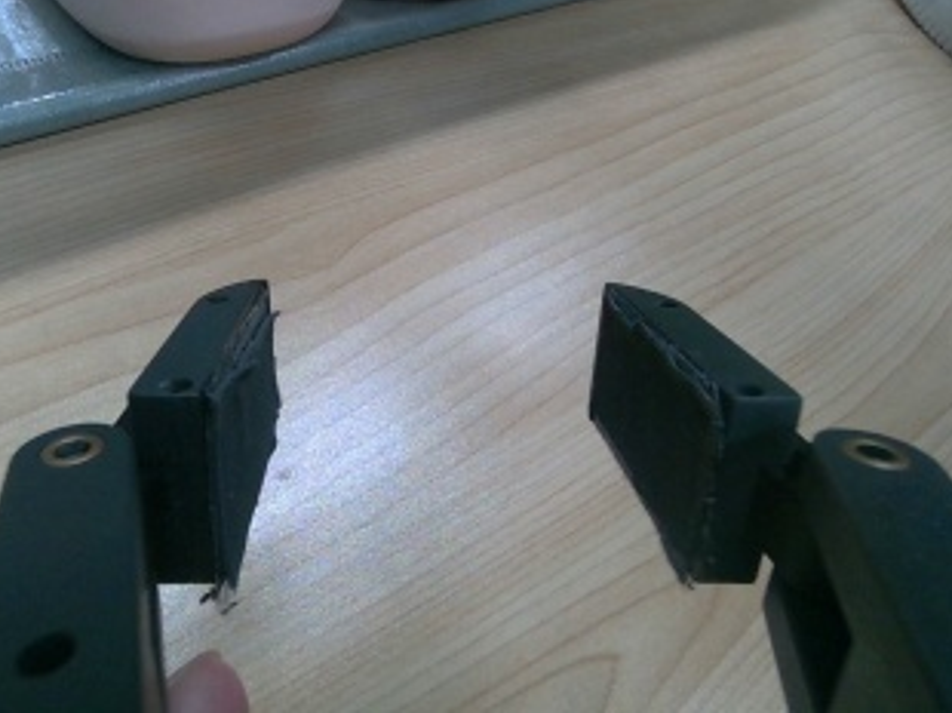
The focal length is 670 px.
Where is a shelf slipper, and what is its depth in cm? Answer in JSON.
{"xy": [164, 16], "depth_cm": 18.7}
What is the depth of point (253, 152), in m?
0.206
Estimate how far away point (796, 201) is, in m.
0.252
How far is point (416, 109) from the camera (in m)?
0.232
